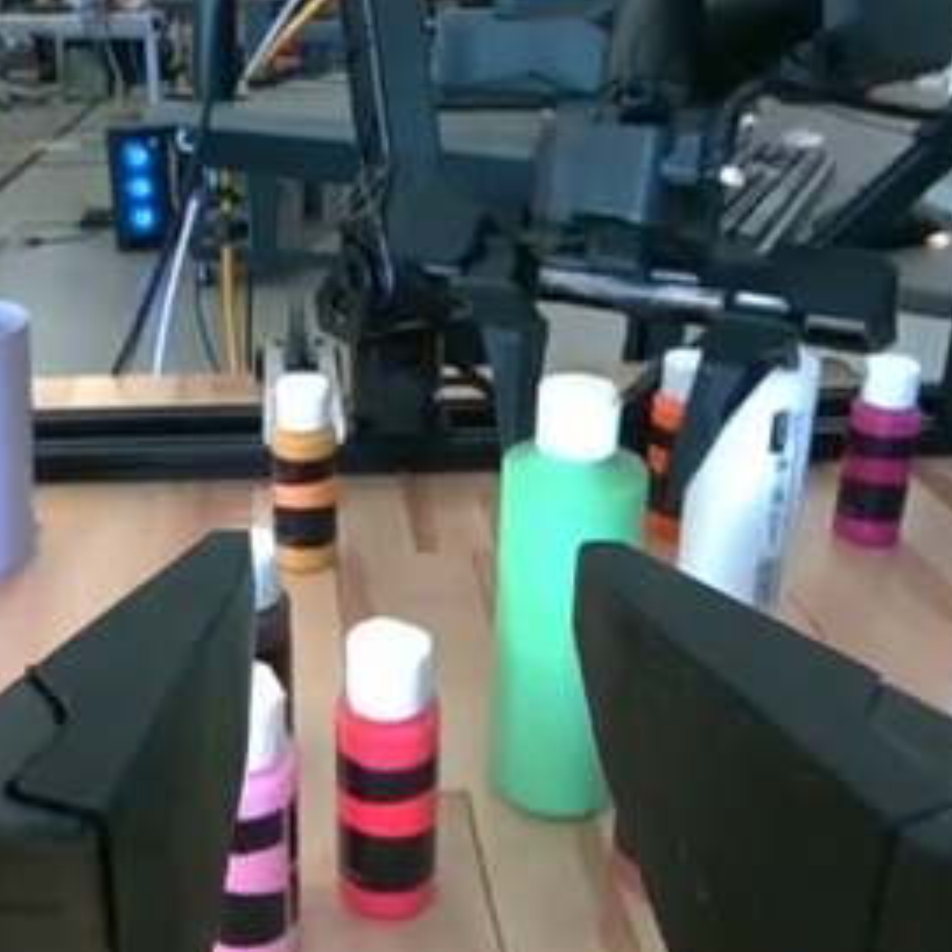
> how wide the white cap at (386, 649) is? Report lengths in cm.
A gripper closing on the white cap at (386, 649) needs an opening of about 2.7 centimetres.
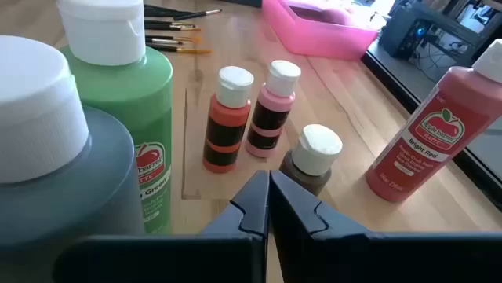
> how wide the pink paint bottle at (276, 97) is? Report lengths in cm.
A gripper closing on the pink paint bottle at (276, 97) needs an opening of about 3.0 centimetres.
